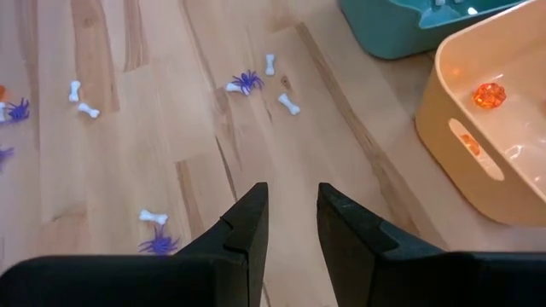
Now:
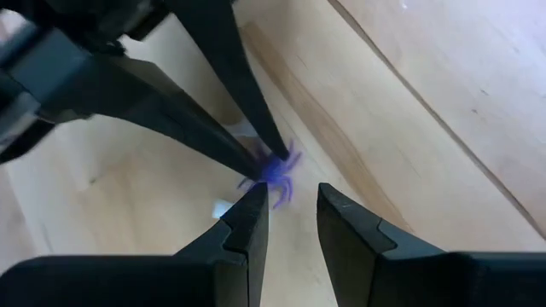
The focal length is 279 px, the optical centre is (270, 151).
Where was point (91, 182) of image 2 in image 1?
[54, 219]
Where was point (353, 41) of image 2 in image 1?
[228, 192]
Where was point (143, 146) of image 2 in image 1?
[97, 207]
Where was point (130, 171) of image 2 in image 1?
[82, 220]
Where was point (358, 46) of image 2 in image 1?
[229, 195]
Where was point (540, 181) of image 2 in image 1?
[280, 290]
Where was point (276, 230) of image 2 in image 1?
hidden
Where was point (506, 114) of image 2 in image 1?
[278, 254]
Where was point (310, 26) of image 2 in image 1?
[212, 176]
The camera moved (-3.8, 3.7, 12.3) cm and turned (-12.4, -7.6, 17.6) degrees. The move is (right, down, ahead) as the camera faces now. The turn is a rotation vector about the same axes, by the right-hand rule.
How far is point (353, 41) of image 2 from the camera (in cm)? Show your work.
Same point in image 1: (228, 192)
Lens distortion: small
With the camera's turn undone = (228, 192) rotated by (12.4, 7.6, -17.6) degrees = (270, 137)
Parallax in y = 137 − 41 = 96 px
Pixels from centre = 137 − 151 = -14 px
Depth = (focal length × move down − pixels from centre × move ahead) ÷ parallax = (279 × 3.7 − (-14) × 12.3) ÷ 96 = (1032.3 − (-172.2)) ÷ 96 = 1204.5 ÷ 96 = 12.5 cm
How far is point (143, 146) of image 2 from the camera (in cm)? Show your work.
Same point in image 1: (97, 207)
Lens distortion: small
With the camera's turn undone = (97, 207) rotated by (12.4, 7.6, -17.6) degrees = (162, 184)
Parallax in y = 184 − 146 = 38 px
Pixels from centre = 184 − 151 = 33 px
Depth = (focal length × move down − pixels from centre × move ahead) ÷ parallax = (279 × 3.7 − 33 × 12.3) ÷ 38 = (1032.3 − 405.9) ÷ 38 = 626.4 ÷ 38 = 16.5 cm
